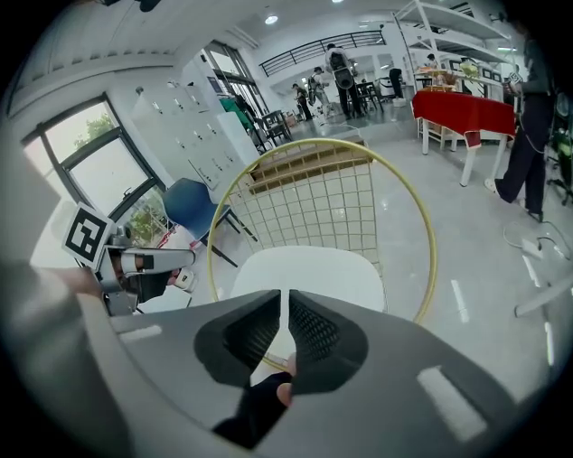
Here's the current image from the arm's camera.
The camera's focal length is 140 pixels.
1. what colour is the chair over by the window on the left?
it's blue.
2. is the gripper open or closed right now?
it looks nearly closed, with just a thin gap between the fingertips.
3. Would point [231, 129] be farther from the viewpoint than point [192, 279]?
Yes
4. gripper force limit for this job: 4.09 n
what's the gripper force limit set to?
the gripper force limit is 4.09 n.
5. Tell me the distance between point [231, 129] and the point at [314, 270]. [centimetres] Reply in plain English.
Around 223 cm, point to point.
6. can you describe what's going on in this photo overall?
it's a fisheye view from a gripper in a bright, white room with big windows and a pale shiny floor. a white seat with a wire grid back and a round yellow hoop are right in front of the gripper. a few people are standing around further back, near tables and shelves.
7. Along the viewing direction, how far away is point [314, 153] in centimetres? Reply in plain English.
That's 173 cm.
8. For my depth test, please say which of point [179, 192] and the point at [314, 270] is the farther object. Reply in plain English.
The more distant is point [179, 192].
